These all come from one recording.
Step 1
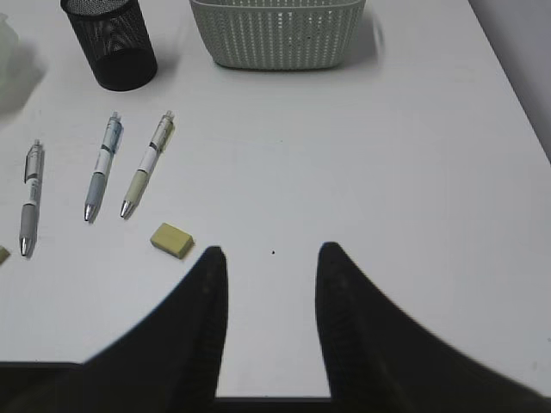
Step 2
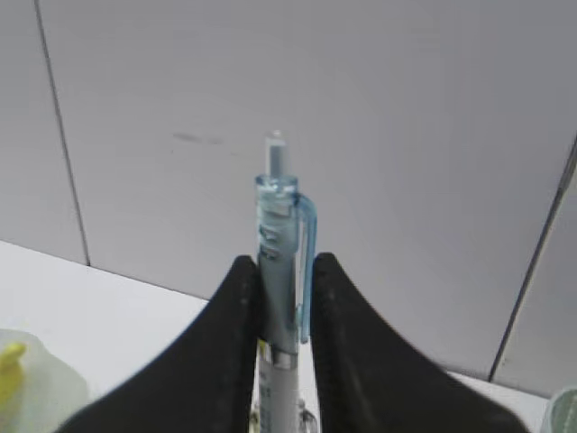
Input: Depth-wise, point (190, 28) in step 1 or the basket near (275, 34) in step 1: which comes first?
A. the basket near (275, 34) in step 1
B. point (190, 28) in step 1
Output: A. the basket near (275, 34) in step 1
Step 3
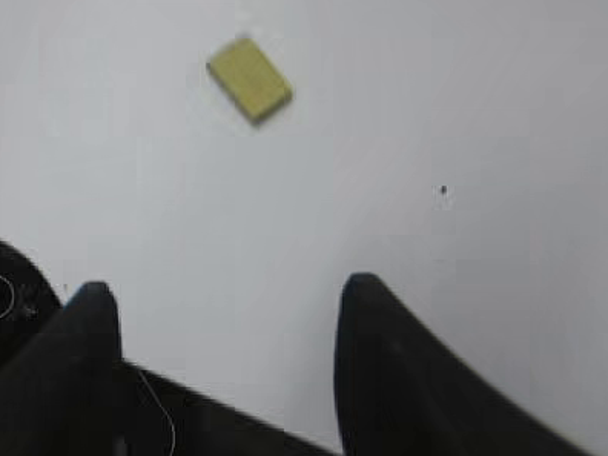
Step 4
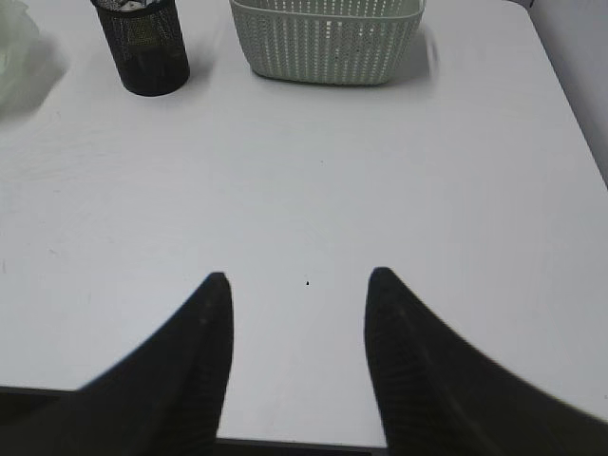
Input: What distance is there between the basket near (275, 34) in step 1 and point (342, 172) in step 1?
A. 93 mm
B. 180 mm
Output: B. 180 mm
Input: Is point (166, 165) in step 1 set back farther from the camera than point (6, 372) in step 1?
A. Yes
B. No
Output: A. Yes
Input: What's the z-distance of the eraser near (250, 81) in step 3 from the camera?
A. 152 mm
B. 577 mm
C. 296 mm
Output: C. 296 mm
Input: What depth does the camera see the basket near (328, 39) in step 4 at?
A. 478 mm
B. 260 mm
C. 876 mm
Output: A. 478 mm
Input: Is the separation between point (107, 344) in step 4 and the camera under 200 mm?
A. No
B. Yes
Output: A. No
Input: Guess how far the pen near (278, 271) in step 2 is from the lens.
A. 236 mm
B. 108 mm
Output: B. 108 mm
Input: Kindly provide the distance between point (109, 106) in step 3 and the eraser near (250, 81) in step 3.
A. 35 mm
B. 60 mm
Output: B. 60 mm
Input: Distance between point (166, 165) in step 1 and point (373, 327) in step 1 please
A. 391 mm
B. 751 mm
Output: A. 391 mm
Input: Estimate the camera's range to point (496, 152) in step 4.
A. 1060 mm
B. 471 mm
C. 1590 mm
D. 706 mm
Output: B. 471 mm
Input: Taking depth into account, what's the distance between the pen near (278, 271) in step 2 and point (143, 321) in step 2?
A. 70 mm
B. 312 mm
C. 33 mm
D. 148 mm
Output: B. 312 mm
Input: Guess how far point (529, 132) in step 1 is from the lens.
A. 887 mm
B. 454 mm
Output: B. 454 mm
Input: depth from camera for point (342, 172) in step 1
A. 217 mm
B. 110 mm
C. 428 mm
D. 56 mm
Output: C. 428 mm
